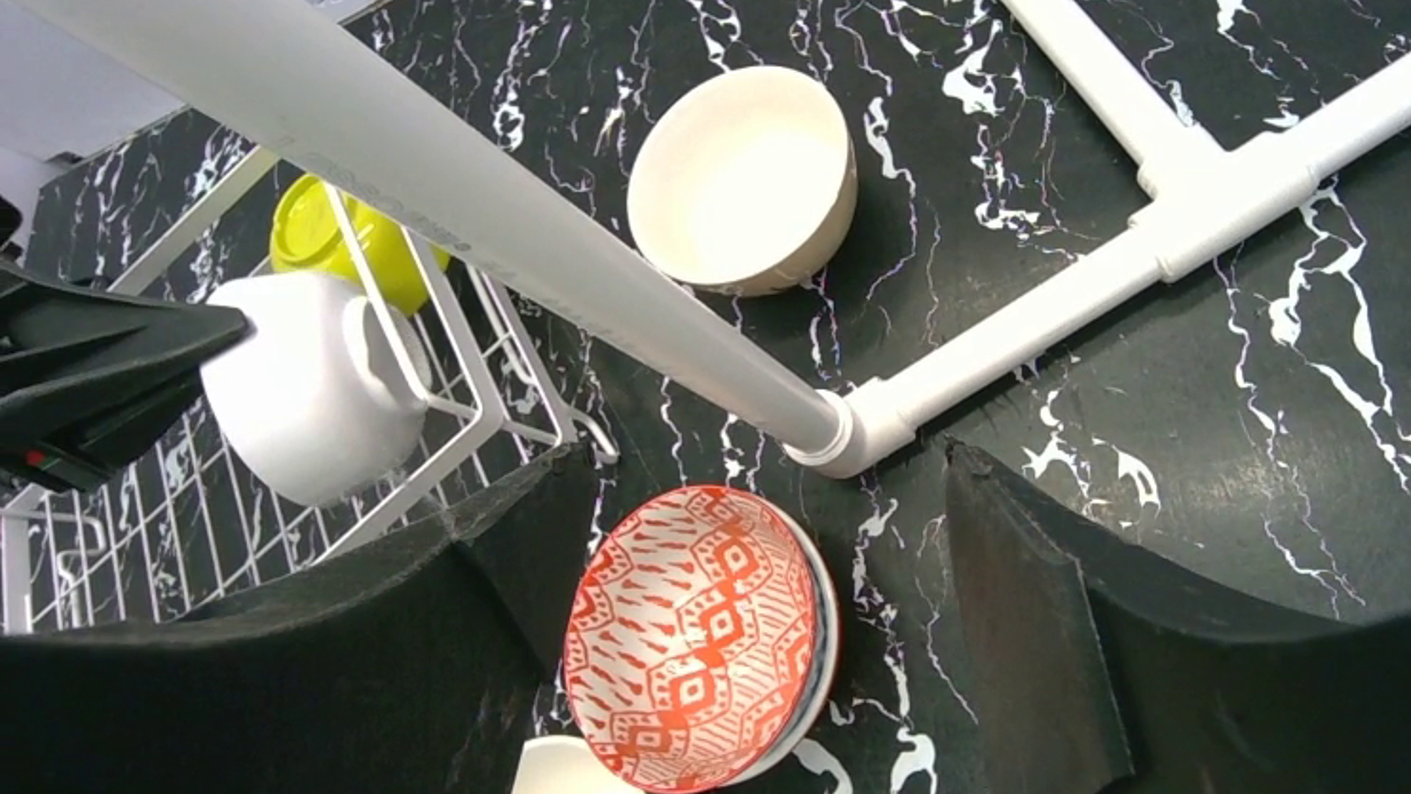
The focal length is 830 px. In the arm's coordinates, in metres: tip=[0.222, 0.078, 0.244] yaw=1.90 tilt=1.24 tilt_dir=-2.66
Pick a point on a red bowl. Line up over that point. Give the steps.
Red bowl: pixel (694, 635)
Going straight down, the gripper lands at: (1002, 574)
Error right in the picture ≈ -0.135 m
Error up in the picture ≈ -0.024 m
Picture right, in the arm's axes = (cos(yaw), sin(yaw)) = (cos(1.90), sin(1.90)) = (-0.323, 0.946)
Picture up, in the arm's axes = (-sin(yaw), cos(yaw)) = (-0.946, -0.323)
Move = error right · picture right + error up · picture up = -0.135 · (-0.323, 0.946) + (-0.024) · (-0.946, -0.323) = (0.066, -0.120) m
New position = tip + move = (0.222, 0.078) + (0.066, -0.120) = (0.288, -0.042) m
Length of the move = √(0.066² + (-0.120)²) = 0.137 m
Lined up already (within 0.02 m)? 0.137 ≥ 0.02, so no
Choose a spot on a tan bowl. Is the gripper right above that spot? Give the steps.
Tan bowl: pixel (739, 177)
Going straight down, the gripper lands at: (1002, 574)
Error right in the picture ≈ -0.109 m
Error up in the picture ≈ 0.200 m
Picture right, in the arm's axes = (cos(yaw), sin(yaw)) = (cos(1.90), sin(1.90)) = (-0.323, 0.946)
Picture up, in the arm's axes = (-sin(yaw), cos(yaw)) = (-0.946, -0.323)
Move = error right · picture right + error up · picture up = -0.109 · (-0.323, 0.946) + 0.200 · (-0.946, -0.323) = (-0.154, -0.168) m
New position = tip + move = (0.222, 0.078) + (-0.154, -0.168) = (0.068, -0.090) m
Length of the move = √((-0.154)² + (-0.168)²) = 0.228 m
Lined up (within 0.02 m)? 0.228 ≥ 0.02, so no
